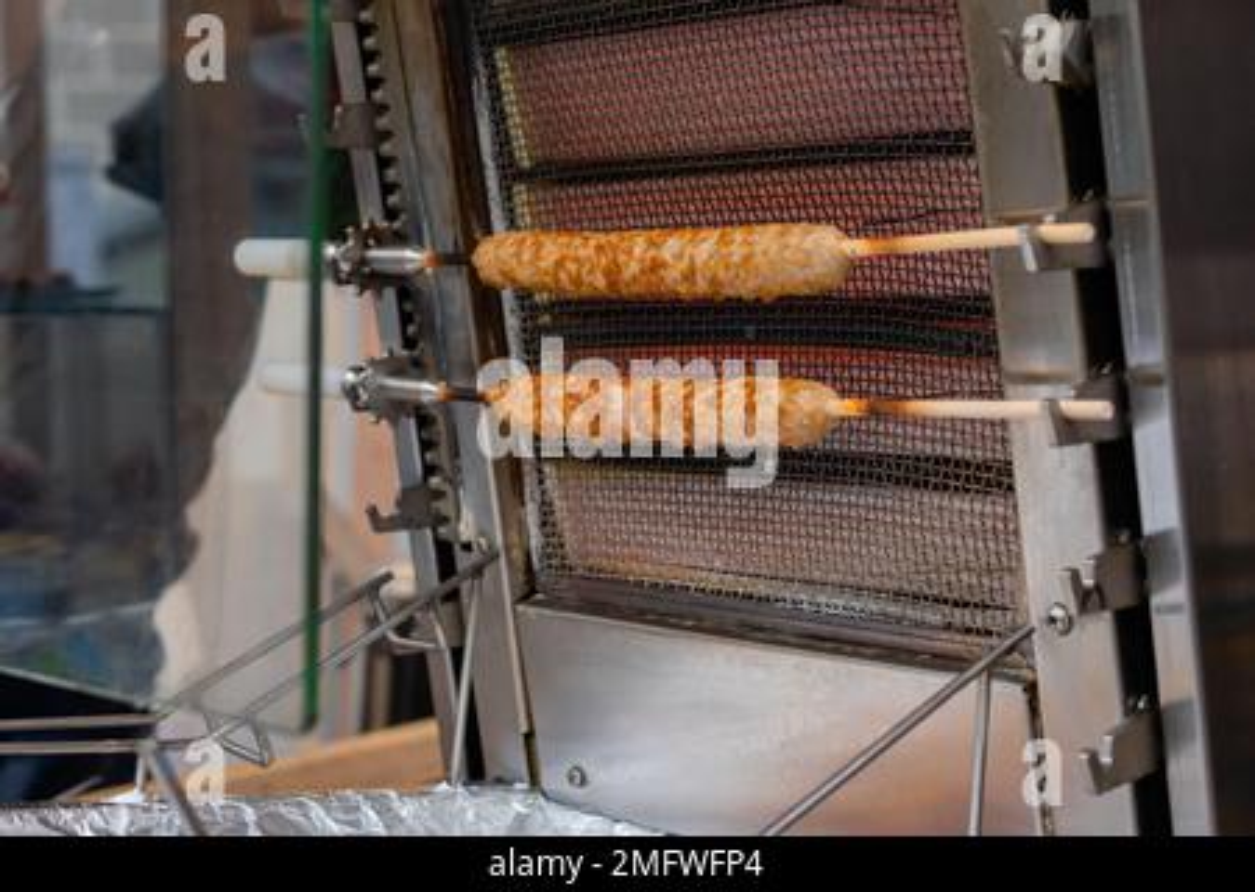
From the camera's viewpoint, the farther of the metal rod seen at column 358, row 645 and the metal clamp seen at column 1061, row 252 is the metal rod.
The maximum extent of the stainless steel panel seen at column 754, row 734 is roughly 1.0 ft.
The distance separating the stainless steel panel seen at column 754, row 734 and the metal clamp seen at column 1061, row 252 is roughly 1.2 ft.
